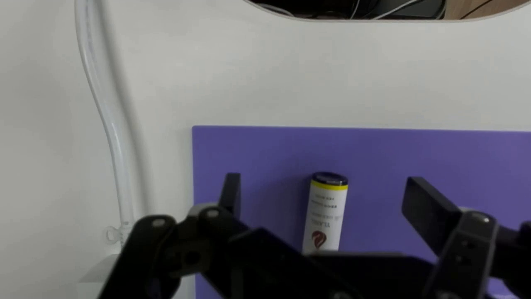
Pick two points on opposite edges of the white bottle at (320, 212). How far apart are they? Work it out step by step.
Physical size ~ 2.4 cm
Edges: (307, 211), (343, 216)
Apparent size = sqrt((343 - 307)**2 + (216 - 211)**2) = 36 px
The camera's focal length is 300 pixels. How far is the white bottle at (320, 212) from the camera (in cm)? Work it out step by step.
Depth = focal length * physical size / apparent size = 300 * 2.4 / 36 = 20.0 cm
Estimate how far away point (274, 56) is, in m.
0.203
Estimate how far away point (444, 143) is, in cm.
20.6
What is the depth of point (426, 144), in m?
0.206
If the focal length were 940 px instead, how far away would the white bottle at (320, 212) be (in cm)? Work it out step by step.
Depth = focal length * physical size / apparent size = 940 * 2.4 / 36 = 62.7 cm
